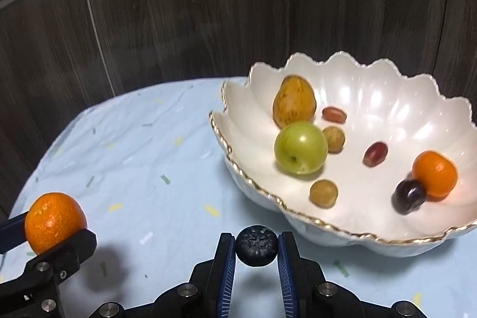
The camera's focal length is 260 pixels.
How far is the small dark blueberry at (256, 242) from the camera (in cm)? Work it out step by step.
True span ≈ 2.0 cm
Edge pixels: (256, 225), (256, 267)
Span in pixels = 267 − 225 = 42 px
Distance from the camera = focal length × true span ÷ span in pixels = 260 × 2.0 ÷ 42 = 12.4 cm
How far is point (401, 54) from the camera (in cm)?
37.1
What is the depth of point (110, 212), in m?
0.225
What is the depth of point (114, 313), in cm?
6.1
